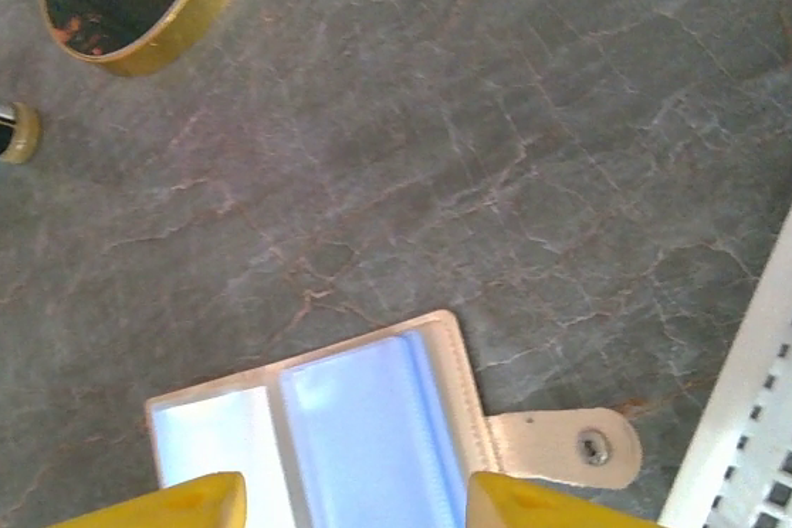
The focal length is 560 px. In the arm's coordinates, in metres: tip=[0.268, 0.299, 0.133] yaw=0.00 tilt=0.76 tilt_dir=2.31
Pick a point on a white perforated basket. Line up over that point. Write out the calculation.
White perforated basket: pixel (748, 452)
Going straight down, the gripper lands at: (536, 415)
Offset right in the image ~ 0.060 m
Offset up in the image ~ -0.007 m
Image right, in the arm's axes = (cos(yaw), sin(yaw)) = (cos(0.00), sin(0.00)) = (1.000, 0.000)
Image up, in the arm's axes = (-sin(yaw), cos(yaw)) = (0.000, 1.000)
Move = offset right * image right + offset up * image up = 0.060 * (1.000, 0.000) + (-0.007) * (0.000, 1.000) = (0.060, -0.007) m
Goal = tip + move = (0.268, 0.299) + (0.060, -0.007) = (0.328, 0.292) m
Length of the move = sqrt(0.060**2 + (-0.007)**2) = 0.060 m
Lined up to begin with (within 0.02 m)? 0.060 >= 0.02, so no
